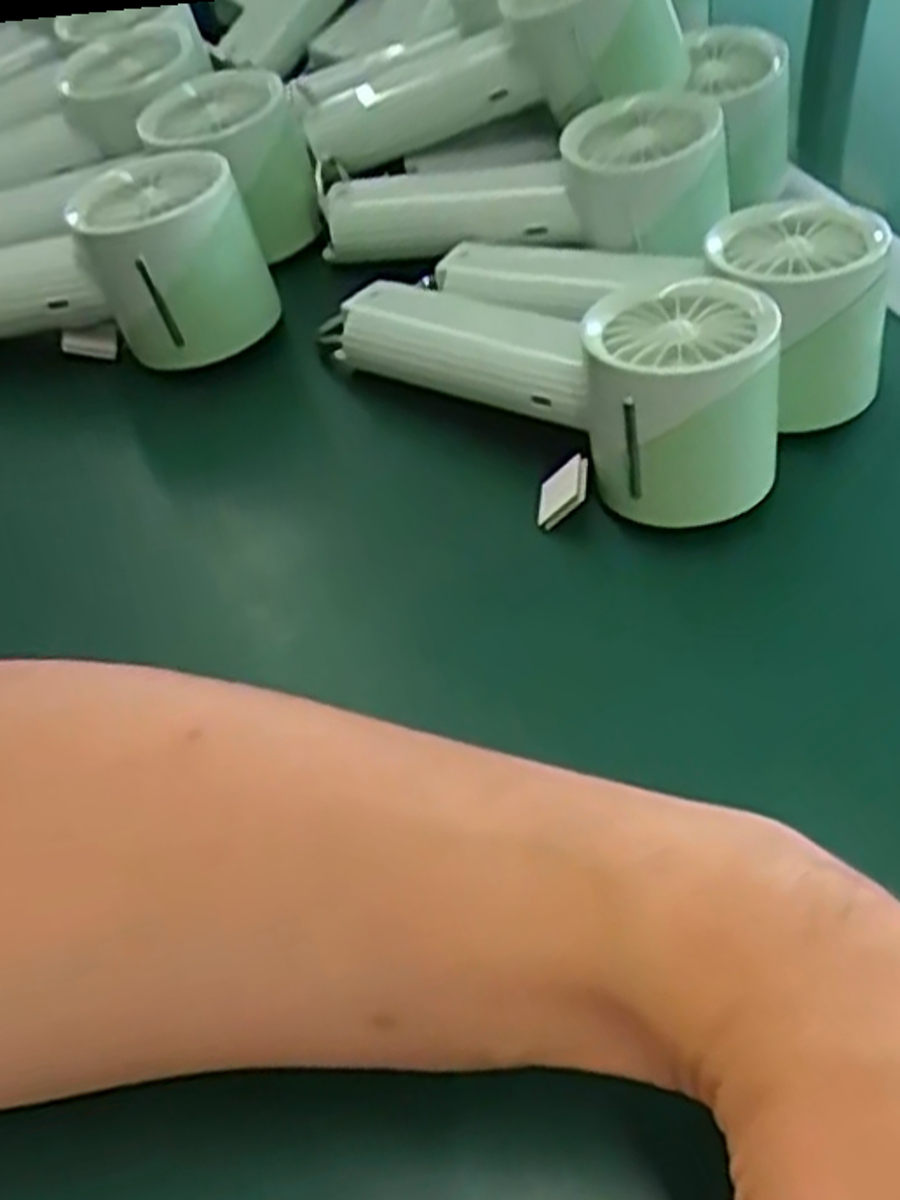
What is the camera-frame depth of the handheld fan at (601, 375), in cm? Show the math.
Edge pixels: (318, 336), (781, 336)
Real span across the line of sight ≈ 16.2 cm
Apparent span = 781 - 318 = 463 px
Focal length ≈ 1070 px
Depth = focal length * real span / apparent span = 1070 * 16.2 / 463 = 37.4 cm
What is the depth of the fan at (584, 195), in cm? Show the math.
Edge pixels: (321, 200), (730, 188)
Real span across the line of sight ≈ 16.9 cm
Apparent span = sqrt((730 - 321)^2 + (200 - 188)^2) = 409 px
Depth = focal length * real span / apparent span = 1070 * 16.9 / 409 = 44.2 cm
